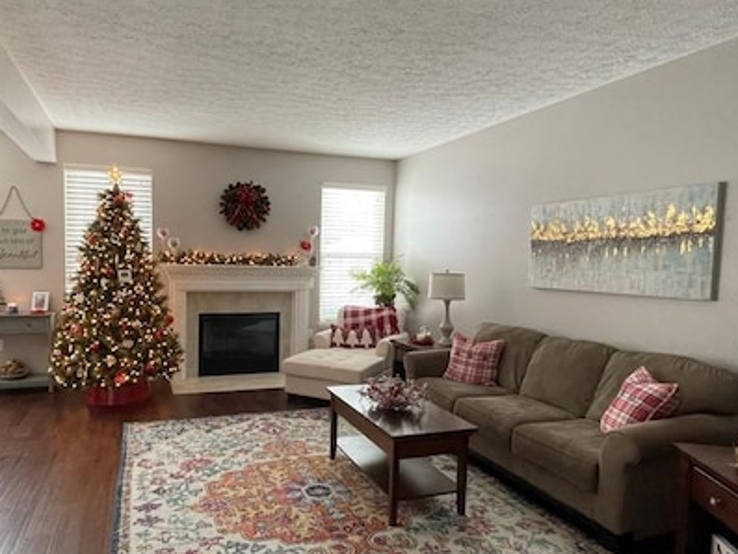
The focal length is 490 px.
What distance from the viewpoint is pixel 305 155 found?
232 inches

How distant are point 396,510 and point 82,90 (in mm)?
3683

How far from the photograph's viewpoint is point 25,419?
3.80 m

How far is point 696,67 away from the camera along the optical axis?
10.7 feet

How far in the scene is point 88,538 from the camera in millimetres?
2269

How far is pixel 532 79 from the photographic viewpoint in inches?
144

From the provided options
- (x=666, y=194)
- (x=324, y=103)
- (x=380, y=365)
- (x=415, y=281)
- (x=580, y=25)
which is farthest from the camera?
(x=415, y=281)

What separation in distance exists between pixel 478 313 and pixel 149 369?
10.6 feet

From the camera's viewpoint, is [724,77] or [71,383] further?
[71,383]

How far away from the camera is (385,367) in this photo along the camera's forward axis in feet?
15.7

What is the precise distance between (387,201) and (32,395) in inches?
180

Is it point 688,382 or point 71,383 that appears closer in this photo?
point 688,382

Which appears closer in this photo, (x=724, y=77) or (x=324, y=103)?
(x=724, y=77)

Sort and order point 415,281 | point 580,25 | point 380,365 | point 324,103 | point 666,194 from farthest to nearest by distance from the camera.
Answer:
point 415,281
point 380,365
point 324,103
point 666,194
point 580,25

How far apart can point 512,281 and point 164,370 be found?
333 centimetres

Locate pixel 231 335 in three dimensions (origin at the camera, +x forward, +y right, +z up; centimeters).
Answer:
(534, -156, -66)

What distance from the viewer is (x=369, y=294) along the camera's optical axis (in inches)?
248

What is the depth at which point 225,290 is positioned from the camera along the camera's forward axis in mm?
5224

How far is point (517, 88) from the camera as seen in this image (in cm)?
384

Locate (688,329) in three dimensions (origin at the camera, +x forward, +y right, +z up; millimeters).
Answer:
(3259, 1877, -325)

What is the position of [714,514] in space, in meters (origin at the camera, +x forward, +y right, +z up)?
(2.25, 1.41, -0.99)

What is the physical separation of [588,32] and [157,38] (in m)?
2.41

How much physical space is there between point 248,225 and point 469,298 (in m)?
2.52
